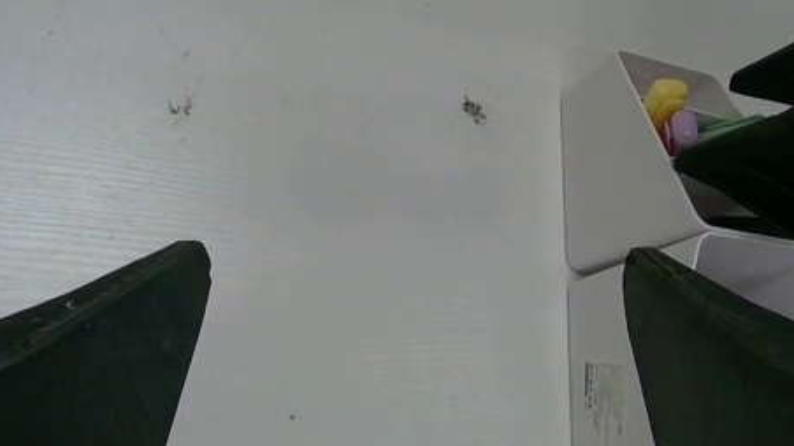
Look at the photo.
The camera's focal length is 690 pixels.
the tray at pixel 612,187 distance to camera (inches)	17.5
the tray at pixel 612,187 horizontal side vs hand	right
